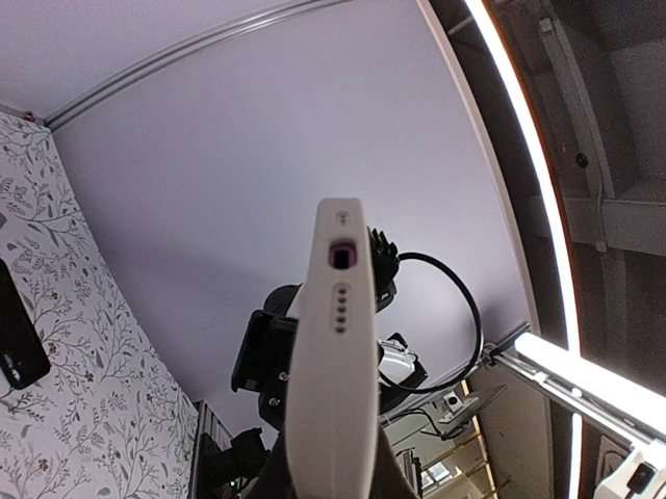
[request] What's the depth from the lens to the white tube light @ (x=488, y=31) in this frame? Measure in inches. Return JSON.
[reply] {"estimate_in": 66.8}
